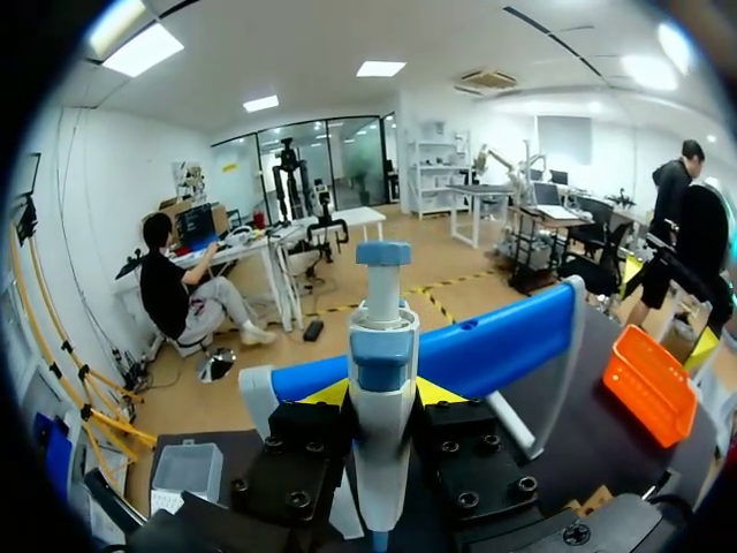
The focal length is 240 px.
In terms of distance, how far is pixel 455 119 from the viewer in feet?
12.66

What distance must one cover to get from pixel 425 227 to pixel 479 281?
183.7 cm

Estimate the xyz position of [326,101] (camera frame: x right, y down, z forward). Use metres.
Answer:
(-1.083, -3.764, 3.809)

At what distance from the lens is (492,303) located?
1.90 m

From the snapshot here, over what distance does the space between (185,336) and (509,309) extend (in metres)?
1.65

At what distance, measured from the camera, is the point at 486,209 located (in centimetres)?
449.9

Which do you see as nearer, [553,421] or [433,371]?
[433,371]

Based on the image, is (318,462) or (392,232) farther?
(392,232)

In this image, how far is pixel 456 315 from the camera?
1821mm

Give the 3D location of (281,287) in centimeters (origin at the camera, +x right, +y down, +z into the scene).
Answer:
(-72.3, -0.3, 169.9)

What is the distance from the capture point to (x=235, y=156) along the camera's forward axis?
160.91 inches

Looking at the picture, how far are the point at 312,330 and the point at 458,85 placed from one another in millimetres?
4464

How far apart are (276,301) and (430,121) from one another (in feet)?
13.90

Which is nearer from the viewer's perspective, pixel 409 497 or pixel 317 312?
pixel 409 497

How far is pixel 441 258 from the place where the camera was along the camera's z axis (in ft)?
8.99

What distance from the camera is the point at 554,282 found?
204.0cm

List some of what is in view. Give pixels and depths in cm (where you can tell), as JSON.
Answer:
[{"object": "orange basket", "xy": [651, 380]}, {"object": "pipette", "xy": [380, 347], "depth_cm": 7.6}]

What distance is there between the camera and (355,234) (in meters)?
3.85
